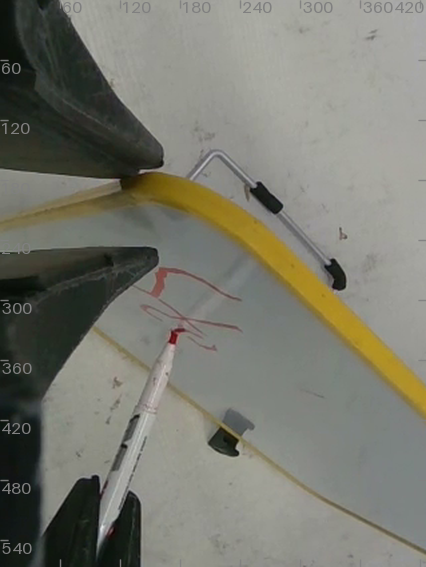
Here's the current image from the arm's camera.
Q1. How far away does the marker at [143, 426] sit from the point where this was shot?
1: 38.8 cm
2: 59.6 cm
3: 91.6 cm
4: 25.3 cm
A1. 4

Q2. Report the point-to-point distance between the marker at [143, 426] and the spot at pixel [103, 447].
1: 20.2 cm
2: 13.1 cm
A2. 1

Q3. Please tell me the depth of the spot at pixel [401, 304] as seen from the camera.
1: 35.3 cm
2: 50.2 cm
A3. 2

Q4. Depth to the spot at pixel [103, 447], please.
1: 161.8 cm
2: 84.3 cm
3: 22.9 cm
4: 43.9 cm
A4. 4

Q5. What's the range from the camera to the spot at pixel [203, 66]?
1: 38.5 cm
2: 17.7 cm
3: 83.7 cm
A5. 1

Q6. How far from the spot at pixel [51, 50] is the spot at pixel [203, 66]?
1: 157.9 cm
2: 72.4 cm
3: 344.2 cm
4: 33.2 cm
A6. 4

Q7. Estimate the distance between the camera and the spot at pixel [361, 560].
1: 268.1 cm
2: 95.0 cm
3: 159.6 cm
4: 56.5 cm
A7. 4

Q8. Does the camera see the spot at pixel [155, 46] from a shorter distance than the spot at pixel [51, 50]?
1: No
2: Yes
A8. 1

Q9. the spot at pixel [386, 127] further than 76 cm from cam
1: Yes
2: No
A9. 2

